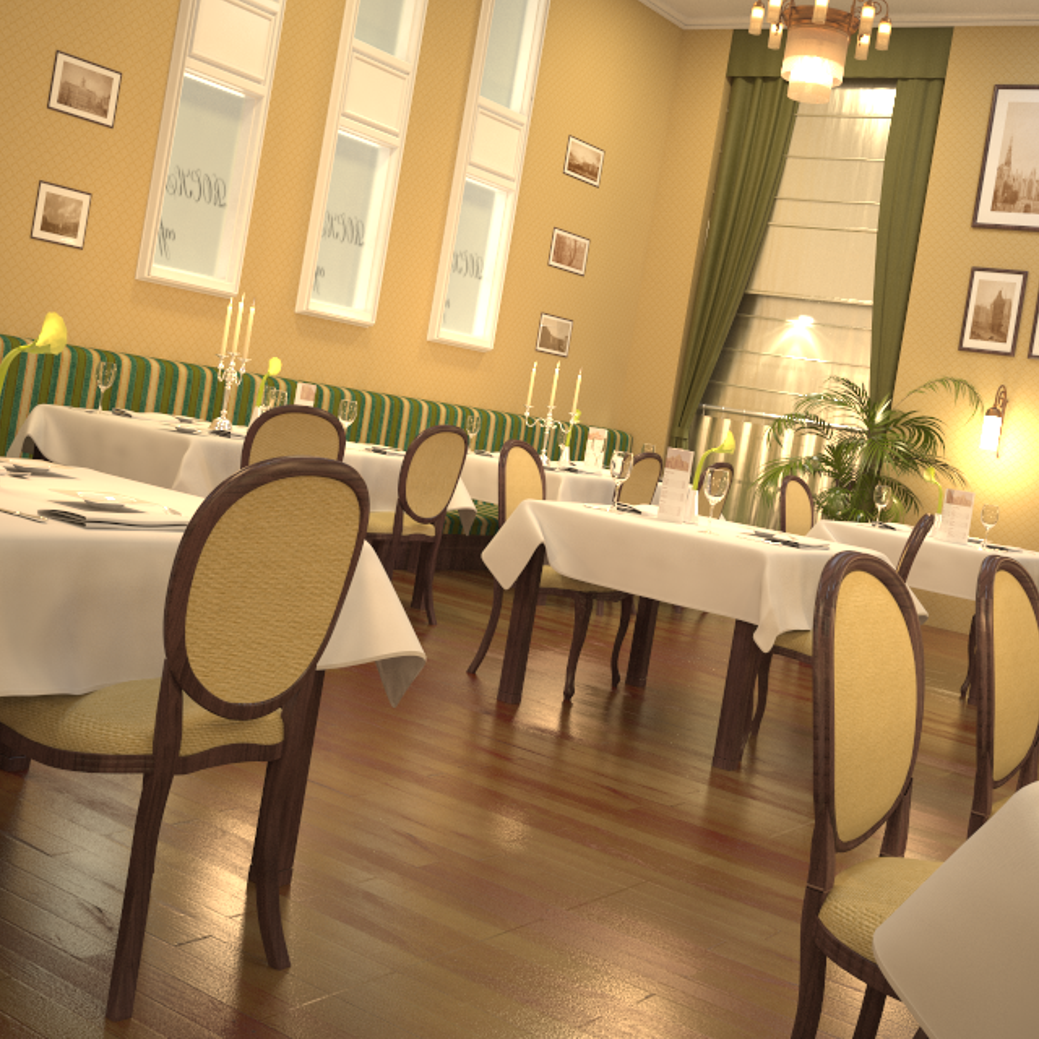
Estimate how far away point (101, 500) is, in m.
2.89
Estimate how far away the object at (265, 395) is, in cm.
681.1
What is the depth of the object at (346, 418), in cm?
684.7
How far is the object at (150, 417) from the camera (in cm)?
657.1
